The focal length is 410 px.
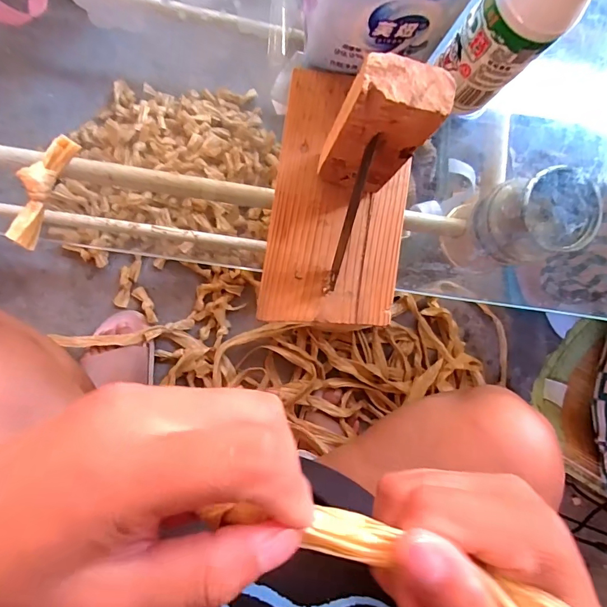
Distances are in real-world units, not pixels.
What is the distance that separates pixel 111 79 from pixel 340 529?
81.0cm

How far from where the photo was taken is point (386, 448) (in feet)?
1.248

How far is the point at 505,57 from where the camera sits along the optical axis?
0.829 ft

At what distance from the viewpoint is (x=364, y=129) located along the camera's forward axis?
0.203 m

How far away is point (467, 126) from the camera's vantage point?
55.7cm

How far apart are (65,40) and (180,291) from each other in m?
0.440

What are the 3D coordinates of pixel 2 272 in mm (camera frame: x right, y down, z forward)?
(-498, -51, 686)

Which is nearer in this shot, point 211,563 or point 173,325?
point 211,563

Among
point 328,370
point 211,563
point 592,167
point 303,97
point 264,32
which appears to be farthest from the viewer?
point 328,370

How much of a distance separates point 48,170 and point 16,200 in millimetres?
552

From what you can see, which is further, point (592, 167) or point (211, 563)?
point (592, 167)

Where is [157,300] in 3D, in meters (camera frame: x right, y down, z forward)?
(-0.256, -0.005, 0.727)

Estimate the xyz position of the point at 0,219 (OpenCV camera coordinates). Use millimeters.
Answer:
(-484, -134, 663)

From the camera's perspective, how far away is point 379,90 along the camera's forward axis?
0.179 meters

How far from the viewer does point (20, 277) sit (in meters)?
0.688

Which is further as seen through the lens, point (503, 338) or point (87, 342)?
point (503, 338)

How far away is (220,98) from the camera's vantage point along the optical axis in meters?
0.744

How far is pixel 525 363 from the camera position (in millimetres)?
815

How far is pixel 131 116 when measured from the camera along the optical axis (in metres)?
0.704

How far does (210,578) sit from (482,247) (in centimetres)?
36.9

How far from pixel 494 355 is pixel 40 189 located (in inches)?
30.86

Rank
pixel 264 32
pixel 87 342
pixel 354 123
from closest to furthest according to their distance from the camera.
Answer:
1. pixel 354 123
2. pixel 264 32
3. pixel 87 342

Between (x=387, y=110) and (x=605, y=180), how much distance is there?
267 millimetres
